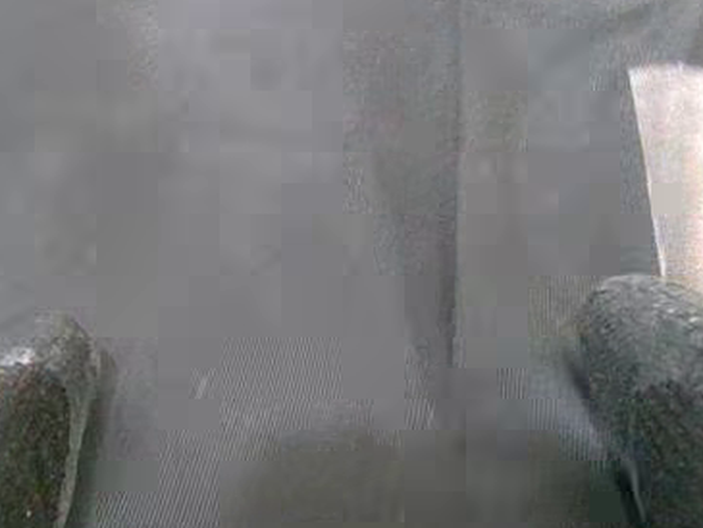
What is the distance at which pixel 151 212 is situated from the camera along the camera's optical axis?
124mm

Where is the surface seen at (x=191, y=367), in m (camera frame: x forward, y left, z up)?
(0.108, 0.022, -0.014)

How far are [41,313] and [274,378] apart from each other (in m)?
0.036

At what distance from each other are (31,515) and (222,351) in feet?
0.125

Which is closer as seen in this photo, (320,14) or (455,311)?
(455,311)

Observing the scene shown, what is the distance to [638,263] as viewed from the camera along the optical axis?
12.0 cm

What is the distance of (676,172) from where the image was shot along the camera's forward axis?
0.130 m

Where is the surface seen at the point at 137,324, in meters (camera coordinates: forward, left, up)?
(0.112, 0.031, -0.009)

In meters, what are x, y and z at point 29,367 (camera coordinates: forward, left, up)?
(0.080, 0.034, -0.011)

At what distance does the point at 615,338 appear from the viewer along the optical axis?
0.304 feet

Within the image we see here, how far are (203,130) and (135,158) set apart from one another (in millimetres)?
13

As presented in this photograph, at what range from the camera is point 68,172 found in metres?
0.128

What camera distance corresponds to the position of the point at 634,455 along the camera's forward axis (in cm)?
8.9

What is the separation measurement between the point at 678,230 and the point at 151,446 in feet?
0.277

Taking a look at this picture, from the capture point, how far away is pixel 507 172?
0.428ft

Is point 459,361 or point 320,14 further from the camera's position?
point 320,14

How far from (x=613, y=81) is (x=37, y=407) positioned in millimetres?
111

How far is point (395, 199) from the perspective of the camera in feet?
0.420

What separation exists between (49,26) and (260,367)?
8.7 centimetres

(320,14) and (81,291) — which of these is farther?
(320,14)

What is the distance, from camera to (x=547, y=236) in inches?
4.83
